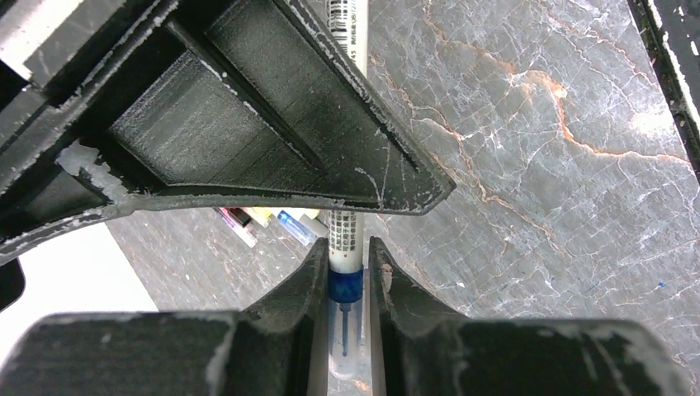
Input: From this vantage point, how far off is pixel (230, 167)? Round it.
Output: The range from the camera to pixel (230, 167) is 9 centimeters.
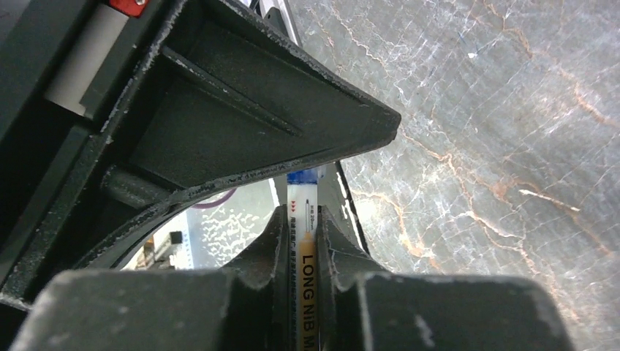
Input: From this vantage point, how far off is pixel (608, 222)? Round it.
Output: The range from the camera to pixel (608, 222) is 18 centimeters.
